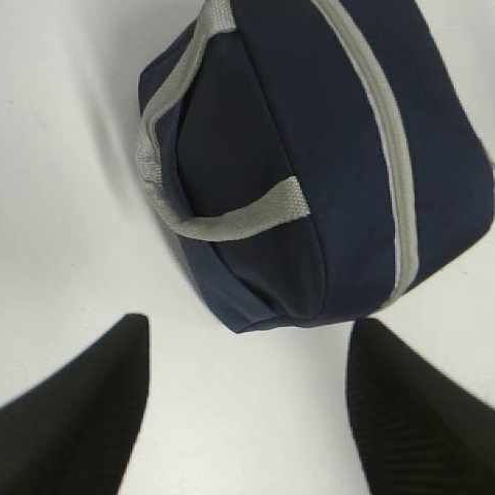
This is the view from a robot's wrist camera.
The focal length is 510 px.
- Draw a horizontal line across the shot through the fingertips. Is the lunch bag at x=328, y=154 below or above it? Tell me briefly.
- In the shot, the lunch bag at x=328, y=154 is above the fingertips.
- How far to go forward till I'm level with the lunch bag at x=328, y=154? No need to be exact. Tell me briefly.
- 14 cm from the fingertips.
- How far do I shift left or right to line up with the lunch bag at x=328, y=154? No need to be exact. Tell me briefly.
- 4 cm to the right, approximately.
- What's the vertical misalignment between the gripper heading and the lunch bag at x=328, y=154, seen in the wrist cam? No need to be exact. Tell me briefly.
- The lunch bag at x=328, y=154 is 2 cm up.
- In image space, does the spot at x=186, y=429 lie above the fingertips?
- No.
